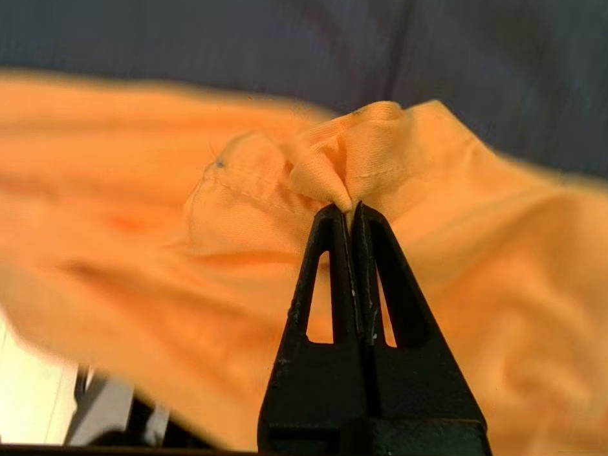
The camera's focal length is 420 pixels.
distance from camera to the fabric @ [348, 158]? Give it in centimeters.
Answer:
It's roughly 13.3 centimeters from the lens.
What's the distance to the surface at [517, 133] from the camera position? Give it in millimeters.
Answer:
Approximately 154 millimeters.
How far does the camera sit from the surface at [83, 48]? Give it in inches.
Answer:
It's about 8.0 inches away.
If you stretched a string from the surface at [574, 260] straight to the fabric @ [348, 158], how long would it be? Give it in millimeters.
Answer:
Straight line: 77 millimeters.
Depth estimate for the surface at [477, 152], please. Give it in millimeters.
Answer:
Approximately 140 millimeters.
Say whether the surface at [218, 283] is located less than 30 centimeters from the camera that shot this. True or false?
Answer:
True
